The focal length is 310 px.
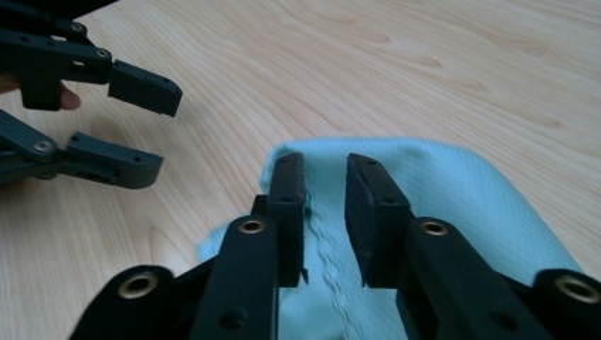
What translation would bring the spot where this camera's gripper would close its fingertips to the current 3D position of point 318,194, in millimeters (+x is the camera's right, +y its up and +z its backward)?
(1, -6, -48)

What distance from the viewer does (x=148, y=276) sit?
0.197ft

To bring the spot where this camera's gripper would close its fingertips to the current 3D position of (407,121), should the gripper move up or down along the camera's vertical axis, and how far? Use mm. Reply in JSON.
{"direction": "up", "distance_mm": 38}

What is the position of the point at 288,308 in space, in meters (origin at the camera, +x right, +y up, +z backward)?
(-0.005, -0.064, -0.141)

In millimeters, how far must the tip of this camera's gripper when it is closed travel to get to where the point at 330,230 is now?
52

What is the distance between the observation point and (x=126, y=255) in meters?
0.17

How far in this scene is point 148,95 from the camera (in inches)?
7.30

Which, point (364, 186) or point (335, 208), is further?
point (335, 208)

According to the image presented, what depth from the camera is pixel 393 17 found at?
27.2cm

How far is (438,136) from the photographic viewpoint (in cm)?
18.9

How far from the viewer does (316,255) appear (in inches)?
6.05

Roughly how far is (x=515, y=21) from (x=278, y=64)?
194 mm

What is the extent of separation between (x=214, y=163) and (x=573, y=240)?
0.640 feet

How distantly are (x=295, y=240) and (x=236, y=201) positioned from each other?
111mm

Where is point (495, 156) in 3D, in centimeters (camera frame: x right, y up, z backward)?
(11.2, 0.8, -17.6)

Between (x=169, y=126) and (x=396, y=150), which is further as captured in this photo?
(x=169, y=126)

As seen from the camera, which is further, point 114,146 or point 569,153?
point 569,153

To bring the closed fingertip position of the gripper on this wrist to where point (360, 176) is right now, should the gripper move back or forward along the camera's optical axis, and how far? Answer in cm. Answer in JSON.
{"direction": "back", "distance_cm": 2.5}

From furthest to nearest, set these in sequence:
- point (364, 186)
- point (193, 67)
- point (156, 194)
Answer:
point (193, 67) > point (156, 194) > point (364, 186)

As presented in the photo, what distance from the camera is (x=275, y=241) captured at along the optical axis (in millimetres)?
67

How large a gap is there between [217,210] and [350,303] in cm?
8.9

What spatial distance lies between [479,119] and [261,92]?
15.1cm

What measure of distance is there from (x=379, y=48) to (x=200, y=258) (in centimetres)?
20.4

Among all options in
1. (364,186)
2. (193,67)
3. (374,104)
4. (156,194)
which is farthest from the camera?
(193,67)

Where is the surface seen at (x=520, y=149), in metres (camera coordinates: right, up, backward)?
(0.127, 0.012, -0.176)

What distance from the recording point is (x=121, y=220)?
0.599ft

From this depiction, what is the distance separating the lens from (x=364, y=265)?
78 mm
